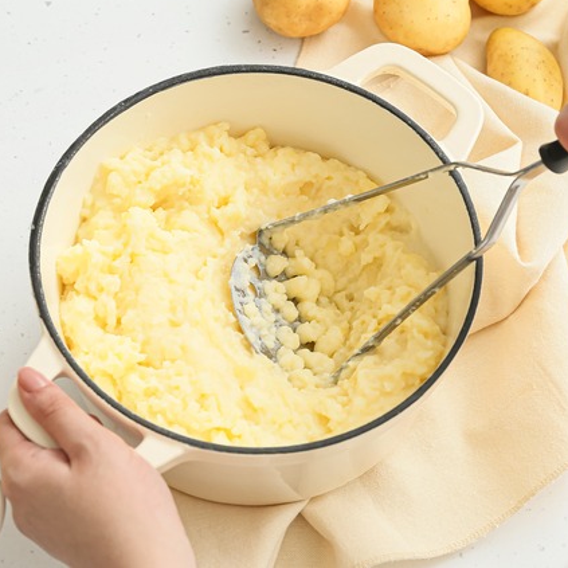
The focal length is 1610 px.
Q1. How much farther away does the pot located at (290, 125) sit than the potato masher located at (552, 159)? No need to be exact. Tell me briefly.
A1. Roughly 6 inches farther from the camera.

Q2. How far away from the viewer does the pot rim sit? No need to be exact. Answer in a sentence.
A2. Its depth is about 34 inches.

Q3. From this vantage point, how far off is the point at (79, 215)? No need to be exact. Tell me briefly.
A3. Looks like 35 inches.

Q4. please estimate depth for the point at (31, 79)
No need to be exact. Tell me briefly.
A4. Close to 39 inches.

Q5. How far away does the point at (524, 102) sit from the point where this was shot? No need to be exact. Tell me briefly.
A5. 38 inches from the camera.

